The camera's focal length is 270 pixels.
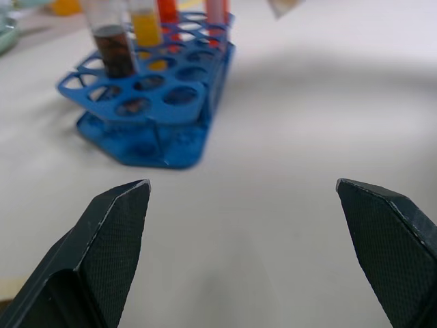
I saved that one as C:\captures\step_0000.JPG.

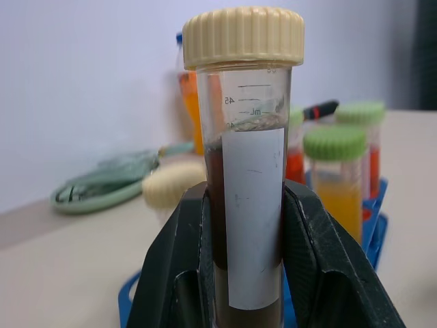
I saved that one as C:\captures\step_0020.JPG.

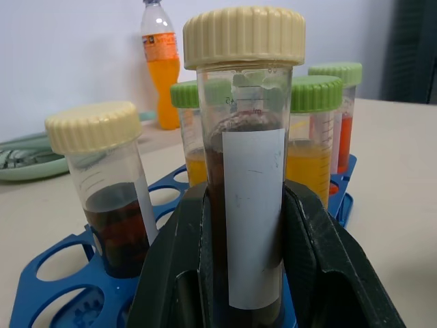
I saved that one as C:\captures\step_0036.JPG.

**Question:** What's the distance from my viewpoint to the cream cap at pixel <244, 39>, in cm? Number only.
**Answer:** 6.4

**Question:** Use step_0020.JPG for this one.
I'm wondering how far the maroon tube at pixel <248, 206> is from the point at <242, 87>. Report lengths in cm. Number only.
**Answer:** 3.2

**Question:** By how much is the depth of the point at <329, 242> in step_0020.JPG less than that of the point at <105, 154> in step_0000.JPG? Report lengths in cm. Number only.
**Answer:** 16.9

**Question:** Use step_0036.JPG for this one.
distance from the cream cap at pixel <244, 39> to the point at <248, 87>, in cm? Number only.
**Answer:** 1.2

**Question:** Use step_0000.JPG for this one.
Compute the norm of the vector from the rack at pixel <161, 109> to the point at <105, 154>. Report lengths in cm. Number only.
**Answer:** 7.0

